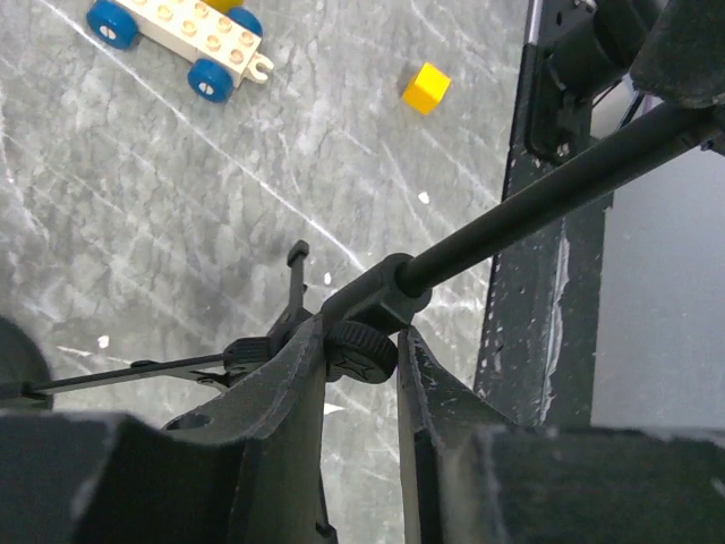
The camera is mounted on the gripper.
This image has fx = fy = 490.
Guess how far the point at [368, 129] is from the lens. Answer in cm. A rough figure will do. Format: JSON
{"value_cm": 38}
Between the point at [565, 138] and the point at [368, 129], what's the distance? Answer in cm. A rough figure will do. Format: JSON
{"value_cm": 20}
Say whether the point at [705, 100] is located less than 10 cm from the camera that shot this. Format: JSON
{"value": true}
